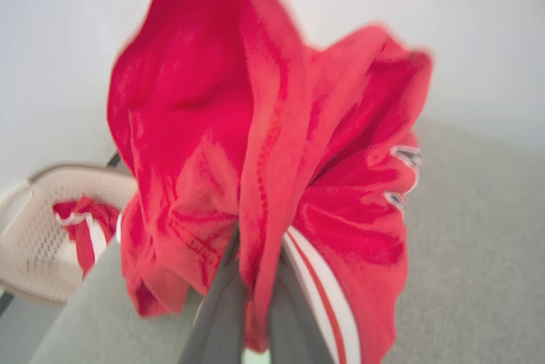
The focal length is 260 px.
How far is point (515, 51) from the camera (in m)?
0.278
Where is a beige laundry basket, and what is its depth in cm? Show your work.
Position in the image: (23, 247)
Edge pixels: (10, 293), (86, 163)
Size in the image = √((86 - 10)² + (293 - 163)²) = 151 px
Actual size ≈ 24.4 cm
Distance from the camera = focal length · actual size / size in the image = 260 · 24.4 / 151 = 42.0 cm
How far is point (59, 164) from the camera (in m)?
0.489
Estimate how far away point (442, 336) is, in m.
0.162
